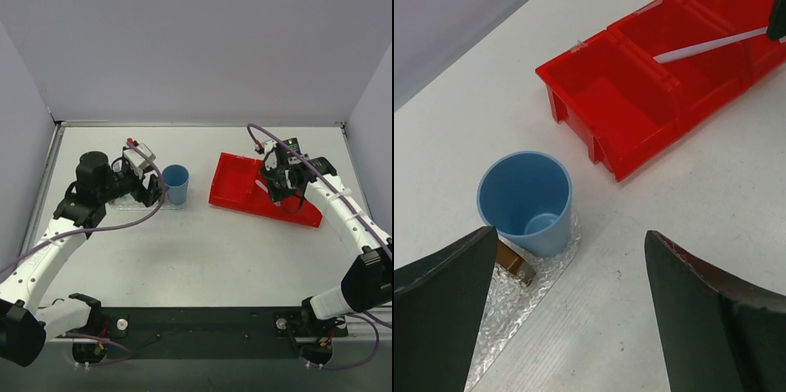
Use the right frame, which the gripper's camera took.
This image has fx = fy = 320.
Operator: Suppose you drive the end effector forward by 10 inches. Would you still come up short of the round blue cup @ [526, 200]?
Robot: Nope
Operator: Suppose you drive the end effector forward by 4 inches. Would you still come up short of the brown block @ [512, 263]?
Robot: Nope
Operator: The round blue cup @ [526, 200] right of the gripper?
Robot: Nope
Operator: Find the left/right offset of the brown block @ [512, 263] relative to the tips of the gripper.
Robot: 2.4 inches to the left
